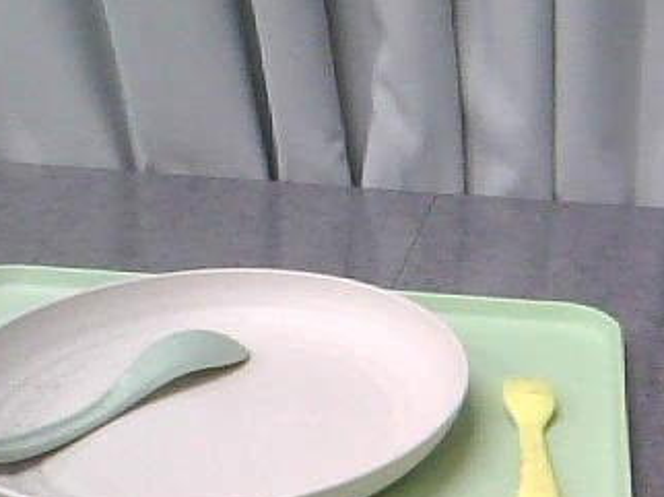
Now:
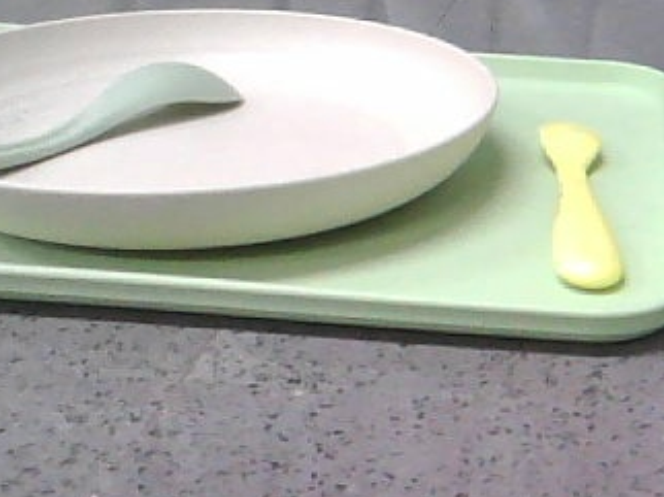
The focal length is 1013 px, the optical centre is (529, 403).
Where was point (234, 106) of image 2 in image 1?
[243, 363]
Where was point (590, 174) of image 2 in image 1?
[546, 432]
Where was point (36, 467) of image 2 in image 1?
out of view
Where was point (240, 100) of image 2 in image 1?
[248, 356]
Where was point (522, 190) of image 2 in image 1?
[488, 449]
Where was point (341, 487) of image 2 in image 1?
out of view
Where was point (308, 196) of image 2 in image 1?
out of view
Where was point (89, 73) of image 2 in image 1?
[116, 331]
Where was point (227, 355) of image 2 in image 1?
out of view
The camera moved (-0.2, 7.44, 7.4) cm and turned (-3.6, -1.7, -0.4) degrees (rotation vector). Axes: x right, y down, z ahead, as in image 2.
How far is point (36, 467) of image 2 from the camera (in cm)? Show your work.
Match in image 1: out of view, so can't triangulate
Estimated depth ≈ 23.9 cm
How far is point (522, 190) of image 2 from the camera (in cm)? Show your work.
Match in image 1: (488, 449)
Lens distortion: small
Corrected for the turn = (488, 449) rotated by (3.6, 1.7, 0.4) degrees = (518, 385)
Parallax in y = 385 - 190 = 195 px
Pixels from centre = 385 - 403 = -18 px
Depth = (focal length * move down - pixels from centre * move ahead) / parallax = (1013 * 7.44 - (-18) * 7.4) / 195 = (7536.72 - (-133.2)) / 195 = 7669.92 / 195 = 39.3 cm
